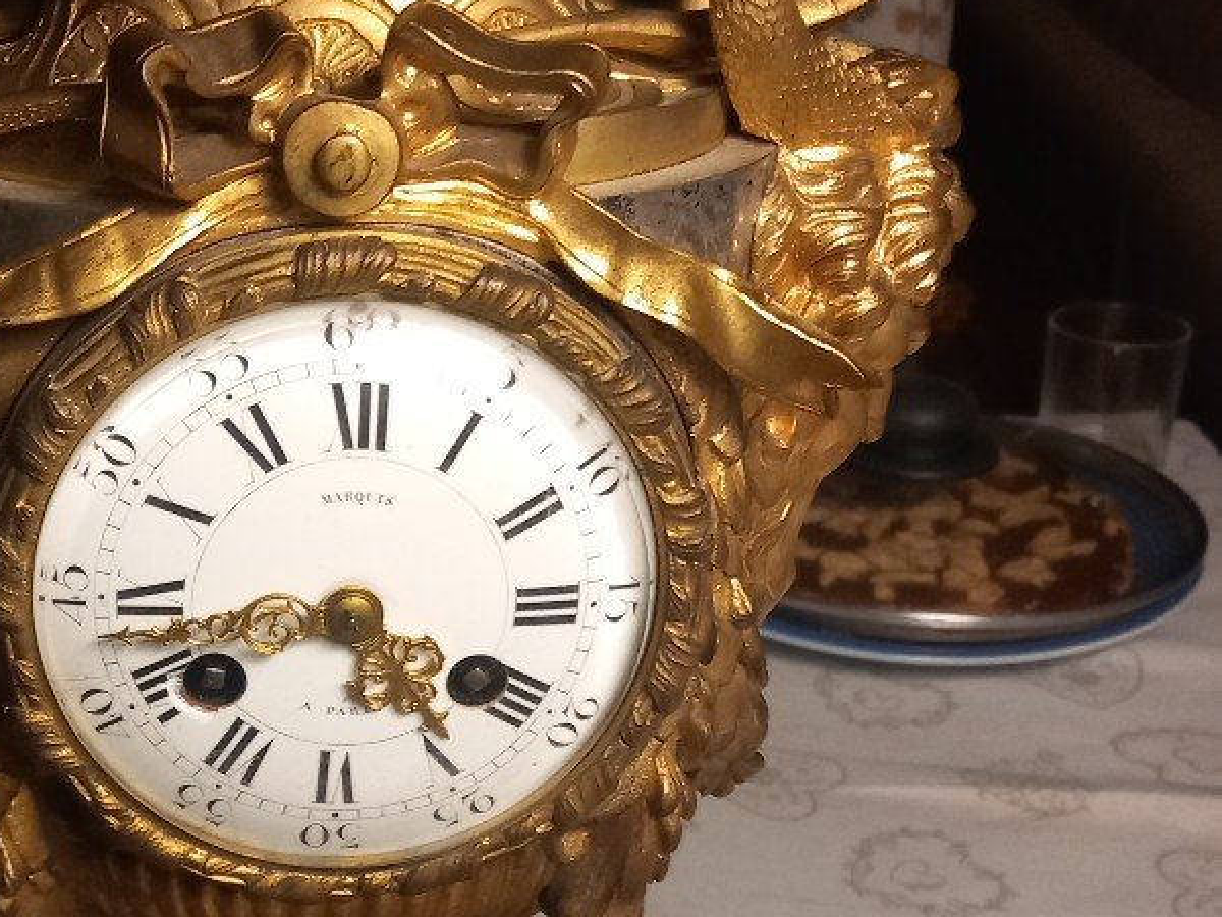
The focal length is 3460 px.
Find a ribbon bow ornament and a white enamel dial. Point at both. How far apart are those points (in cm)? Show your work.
Ribbon bow ornament: at (353, 164), depth ≈ 69.7 cm
White enamel dial: at (316, 518), depth ≈ 72.0 cm
Difference across the image ≈ 7.2 cm
Depth difference = 72.0 - 69.7 = 2.3 cm
Distance = sqrt(difference across the image^2 + depth difference^2) = sqrt(7.2^2 + 2.3^2) = 7.6 cm
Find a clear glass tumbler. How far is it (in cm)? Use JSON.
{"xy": [1115, 375], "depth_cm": 134.2}
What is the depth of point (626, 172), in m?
0.728
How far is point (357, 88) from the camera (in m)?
0.705
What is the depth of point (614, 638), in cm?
74.2
